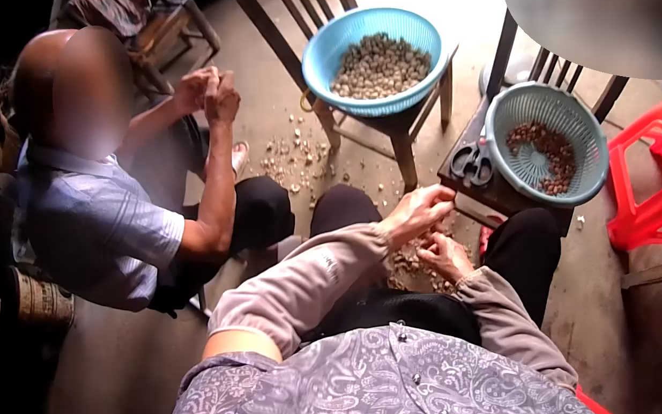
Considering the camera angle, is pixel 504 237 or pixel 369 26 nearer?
pixel 504 237

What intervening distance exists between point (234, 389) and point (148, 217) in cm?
38.1

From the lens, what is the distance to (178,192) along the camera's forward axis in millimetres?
904

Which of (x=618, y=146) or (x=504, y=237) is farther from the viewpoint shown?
(x=618, y=146)

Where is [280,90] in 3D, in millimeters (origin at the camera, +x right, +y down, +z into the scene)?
(-214, -478, 1294)

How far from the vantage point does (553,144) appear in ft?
2.003

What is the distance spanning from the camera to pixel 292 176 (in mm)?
1151

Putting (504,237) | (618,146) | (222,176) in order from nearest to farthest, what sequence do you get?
(504,237), (222,176), (618,146)

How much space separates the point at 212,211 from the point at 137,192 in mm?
201

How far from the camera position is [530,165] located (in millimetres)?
621

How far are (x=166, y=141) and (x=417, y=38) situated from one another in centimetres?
73.4

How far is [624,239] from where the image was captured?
0.749 metres

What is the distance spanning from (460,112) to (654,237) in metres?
0.807

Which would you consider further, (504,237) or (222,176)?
(222,176)

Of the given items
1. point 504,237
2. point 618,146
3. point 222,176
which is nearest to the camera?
point 504,237

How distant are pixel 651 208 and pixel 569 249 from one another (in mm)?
314

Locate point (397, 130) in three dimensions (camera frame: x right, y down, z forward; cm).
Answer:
(16.1, -18.6, 77.8)

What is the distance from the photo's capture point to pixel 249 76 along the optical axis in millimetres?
1326

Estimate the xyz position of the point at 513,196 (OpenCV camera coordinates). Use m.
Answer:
(0.374, -0.021, 0.607)

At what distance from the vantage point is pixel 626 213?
0.709 metres

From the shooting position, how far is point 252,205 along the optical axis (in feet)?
2.153

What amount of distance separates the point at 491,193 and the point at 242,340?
0.559 m

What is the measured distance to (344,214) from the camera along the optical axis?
60.7 cm
